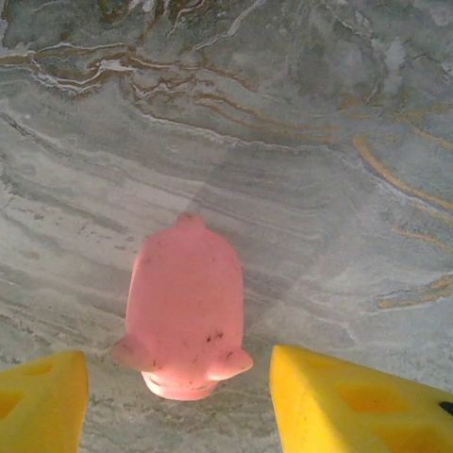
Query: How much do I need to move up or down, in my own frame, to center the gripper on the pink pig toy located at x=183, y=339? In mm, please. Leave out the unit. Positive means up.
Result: 11
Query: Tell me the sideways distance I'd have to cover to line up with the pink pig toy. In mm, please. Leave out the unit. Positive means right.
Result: 1
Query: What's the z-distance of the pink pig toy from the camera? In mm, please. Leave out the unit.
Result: 87
